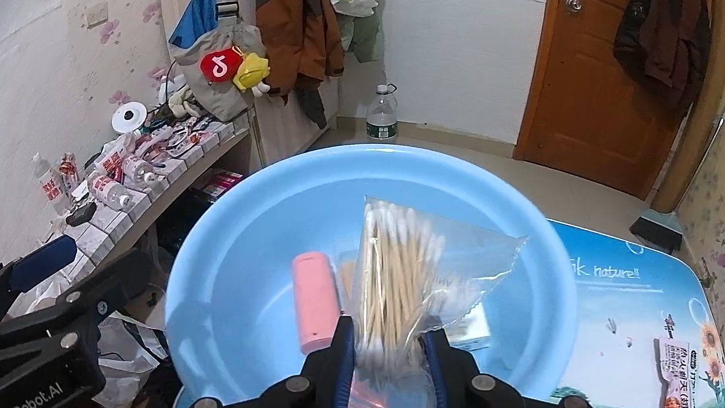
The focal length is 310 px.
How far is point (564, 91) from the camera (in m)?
1.180
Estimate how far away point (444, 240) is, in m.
0.121
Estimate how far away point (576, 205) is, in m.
1.293
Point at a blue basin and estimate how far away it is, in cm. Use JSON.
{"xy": [226, 281], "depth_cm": 19.9}
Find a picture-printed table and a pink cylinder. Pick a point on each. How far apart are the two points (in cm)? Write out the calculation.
Picture-printed table: pixel (634, 296), depth ≈ 27.0 cm
Pink cylinder: pixel (314, 301), depth ≈ 22.7 cm
Difference in the image plane ≈ 34.3 cm
Depth difference = 27.0 - 22.7 = 4.3 cm
Total distance = √(difference in the image plane² + depth difference²) = √(34.3² + 4.3²) = 34.6 cm
